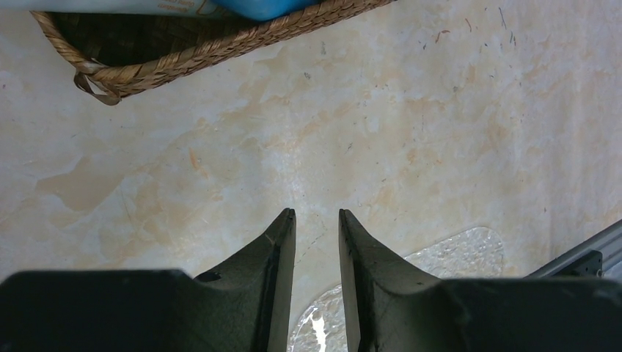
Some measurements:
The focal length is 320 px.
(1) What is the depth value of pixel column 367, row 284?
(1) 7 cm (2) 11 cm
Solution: 1
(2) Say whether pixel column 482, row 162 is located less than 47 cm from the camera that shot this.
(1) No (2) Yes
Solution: 2
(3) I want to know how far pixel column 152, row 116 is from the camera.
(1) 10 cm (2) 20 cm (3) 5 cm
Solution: 2
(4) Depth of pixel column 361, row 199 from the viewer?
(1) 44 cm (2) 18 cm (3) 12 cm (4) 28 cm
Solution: 4
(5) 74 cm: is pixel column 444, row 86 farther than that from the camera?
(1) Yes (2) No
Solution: 2
